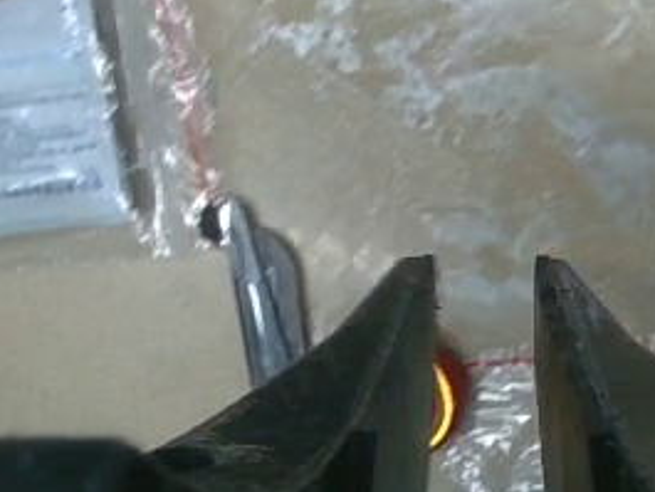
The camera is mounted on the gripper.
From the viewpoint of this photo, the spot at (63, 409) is 0.24 m away.
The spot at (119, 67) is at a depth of 0.22 m.
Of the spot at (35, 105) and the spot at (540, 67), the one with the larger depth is the spot at (35, 105).
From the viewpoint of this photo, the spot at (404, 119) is 0.20 m away.
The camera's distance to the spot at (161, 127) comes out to 0.22 m.
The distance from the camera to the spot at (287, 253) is 0.21 m.
